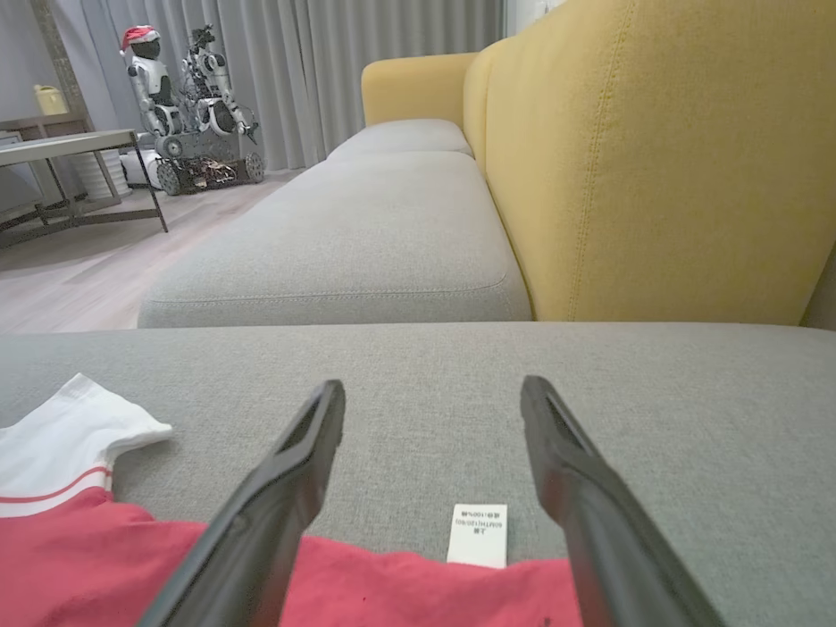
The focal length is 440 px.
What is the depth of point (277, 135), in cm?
340.2
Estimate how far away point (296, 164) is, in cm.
351.3
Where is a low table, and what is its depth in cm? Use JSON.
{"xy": [42, 152], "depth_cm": 167.0}
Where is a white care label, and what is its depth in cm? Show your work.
Position in the image: (479, 535)
Edge pixels: (449, 534), (507, 536)
Size in the image = sqrt((507 - 449)**2 + (536 - 534)**2) = 58 px
Actual size ~ 2.6 cm
Distance = focal length * actual size / size in the image = 440 * 2.6 / 58 = 19.7 cm
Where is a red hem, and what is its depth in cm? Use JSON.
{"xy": [407, 598], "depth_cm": 17.7}
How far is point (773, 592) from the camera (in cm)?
17.8
